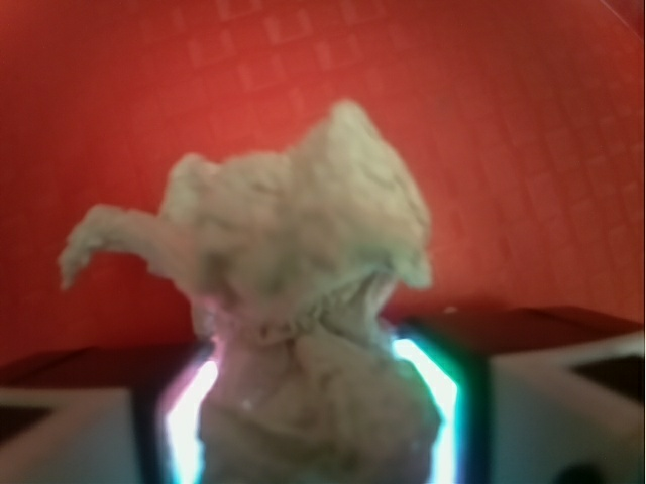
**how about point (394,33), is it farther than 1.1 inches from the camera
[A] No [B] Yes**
[B]

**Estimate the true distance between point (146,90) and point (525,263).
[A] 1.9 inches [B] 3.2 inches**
[B]

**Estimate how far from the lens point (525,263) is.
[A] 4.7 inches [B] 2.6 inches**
[B]

